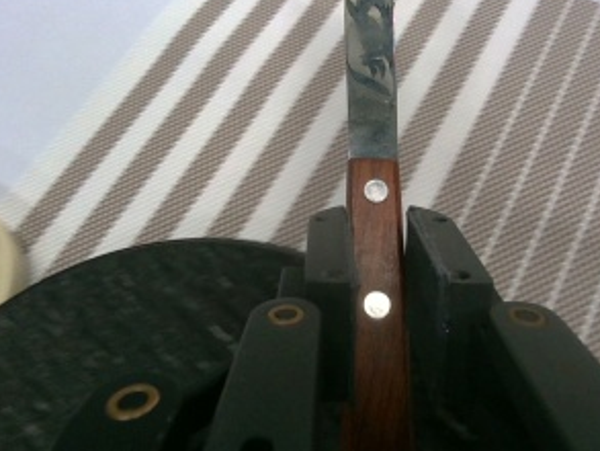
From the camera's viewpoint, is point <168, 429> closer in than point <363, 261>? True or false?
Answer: True.
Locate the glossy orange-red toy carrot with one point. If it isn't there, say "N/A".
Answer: N/A
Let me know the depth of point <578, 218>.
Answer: It's about 5.9 inches away.
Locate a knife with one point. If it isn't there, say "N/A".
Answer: <371, 105>
